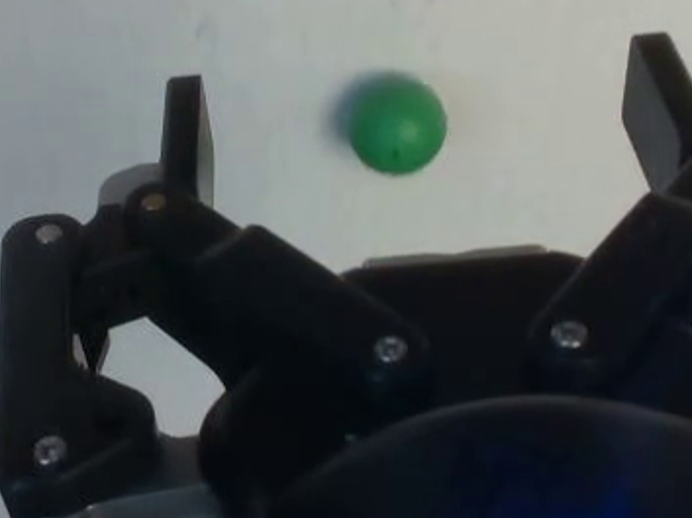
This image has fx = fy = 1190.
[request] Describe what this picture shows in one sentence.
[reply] A black robot gripper with its jaws open is positioned near a small green ball on a plain, pale surface.
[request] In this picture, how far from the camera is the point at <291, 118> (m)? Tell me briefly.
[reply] 0.543 meters from the camera.
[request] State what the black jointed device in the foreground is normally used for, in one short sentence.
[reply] It is normally used for grasping and holding objects.
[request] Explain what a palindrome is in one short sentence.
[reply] A palindrome is a word or phrase that reads the same forwards and backwards.
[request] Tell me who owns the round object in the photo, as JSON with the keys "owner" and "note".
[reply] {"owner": null, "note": "The photo can't show who owns it."}
